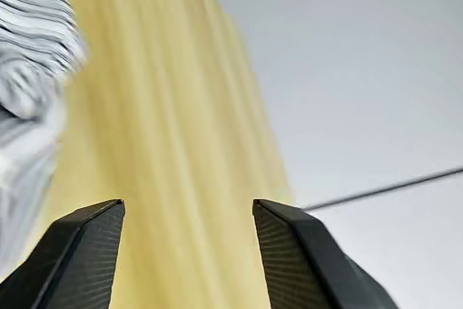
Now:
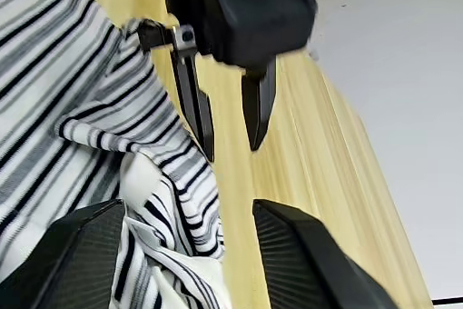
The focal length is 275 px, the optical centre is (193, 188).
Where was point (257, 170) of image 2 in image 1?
[114, 77]
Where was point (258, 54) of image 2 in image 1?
out of view
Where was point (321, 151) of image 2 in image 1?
[213, 71]
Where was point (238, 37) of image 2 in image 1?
out of view
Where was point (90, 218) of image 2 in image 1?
on the gripper
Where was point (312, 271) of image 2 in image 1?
on the gripper
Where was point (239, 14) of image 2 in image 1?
out of view
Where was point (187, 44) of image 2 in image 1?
out of view
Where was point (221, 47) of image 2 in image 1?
out of view
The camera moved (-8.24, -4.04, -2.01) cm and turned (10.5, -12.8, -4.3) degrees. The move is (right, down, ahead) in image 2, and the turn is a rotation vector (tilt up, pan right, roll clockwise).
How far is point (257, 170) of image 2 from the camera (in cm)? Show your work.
In image 1: (114, 77)
Lens distortion: small
With the camera's turn undone = (114, 77) rotated by (-10.5, 12.8, 4.3) degrees = (186, 132)
Disparity in x = 186 - 257 = -71 px
Pixels from centre = 186 - 193 = -7 px
Depth = (focal length * move right - pixels from centre * move ahead) / disparity = (275 * (-8.24) - (-7) * (-2.01)) / (-71) = (-2266 - 14.07) / (-71) = -2280.07 / (-71) = 32.1 cm
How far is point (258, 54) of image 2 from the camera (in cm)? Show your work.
In image 1: out of view, so can't triangulate
Depth by eye ≈ 13.2 cm
